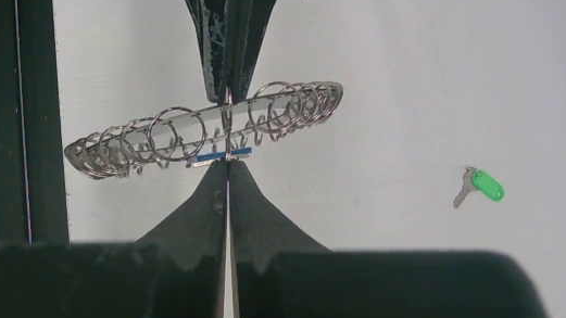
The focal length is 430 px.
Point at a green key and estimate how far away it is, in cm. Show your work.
Position in the image: (485, 183)
Edge pixels: (472, 174), (502, 196)
Size in the image = sqrt((502 - 472)^2 + (196 - 174)^2) = 37 px
Physical size ≈ 4.6 cm
Distance from the camera = focal length * physical size / size in the image = 430 * 4.6 / 37 = 53.5 cm
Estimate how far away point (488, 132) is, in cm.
51.9
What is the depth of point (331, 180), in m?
0.465
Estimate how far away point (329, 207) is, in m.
0.459
